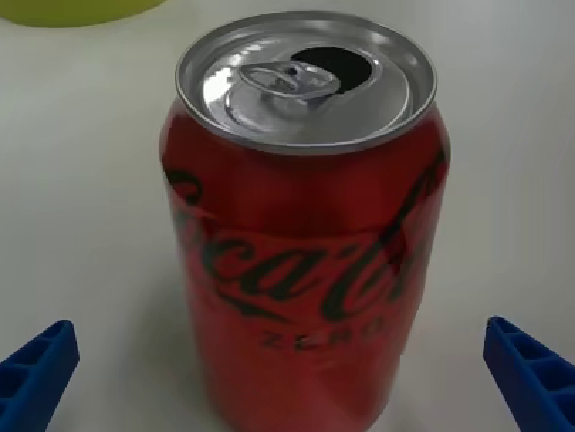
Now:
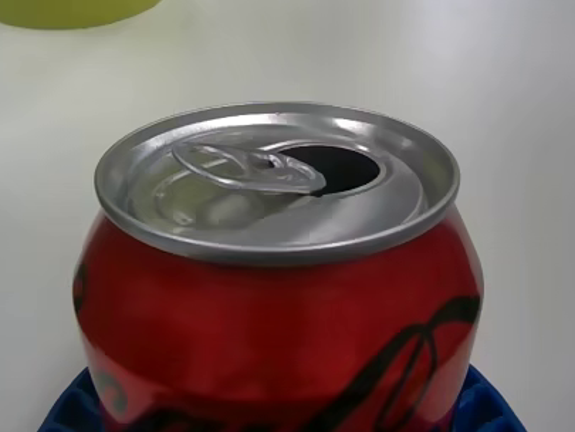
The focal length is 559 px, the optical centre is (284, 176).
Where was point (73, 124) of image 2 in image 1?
[66, 103]
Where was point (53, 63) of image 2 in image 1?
[56, 53]
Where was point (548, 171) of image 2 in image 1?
[550, 139]
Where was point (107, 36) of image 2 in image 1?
[111, 30]
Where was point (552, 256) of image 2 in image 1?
[549, 218]
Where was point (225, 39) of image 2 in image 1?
hidden
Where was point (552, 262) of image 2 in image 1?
[548, 223]
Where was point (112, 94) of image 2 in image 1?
[108, 78]
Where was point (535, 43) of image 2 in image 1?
[545, 25]
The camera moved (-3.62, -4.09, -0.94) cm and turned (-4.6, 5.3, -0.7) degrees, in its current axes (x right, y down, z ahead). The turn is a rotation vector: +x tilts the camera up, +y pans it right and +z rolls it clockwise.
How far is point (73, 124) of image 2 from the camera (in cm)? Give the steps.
Match in image 1: (66, 103)
Lens distortion: small
With the camera's turn undone = (66, 103) rotated by (4.6, -5.3, 0.7) degrees = (2, 49)
Parallax in y = 49 − 124 = -75 px
Pixels from centre = 49 − 176 = -127 px
Depth = (focal length × move down − pixels from centre × move ahead) ÷ parallax = (559 × (-4.09) − (-127) × (-0.94)) ÷ (-75) = (-2286.31 − 119.38) ÷ (-75) = -2405.69 ÷ (-75) = 32.1 cm
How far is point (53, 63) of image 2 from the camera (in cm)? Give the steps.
Match in image 1: (56, 53)
Lens distortion: small
With the camera's turn undone = (56, 53) rotated by (4.6, -5.3, 0.7) degrees = (-11, -5)
Parallax in y = -5 − 63 = -68 px
Pixels from centre = -5 − 176 = -181 px
Depth = (focal length × move down − pixels from centre × move ahead) ÷ parallax = (559 × (-4.09) − (-181) × (-0.94)) ÷ (-68) = (-2286.31 − 170.14) ÷ (-68) = -2456.45 ÷ (-68) = 36.1 cm
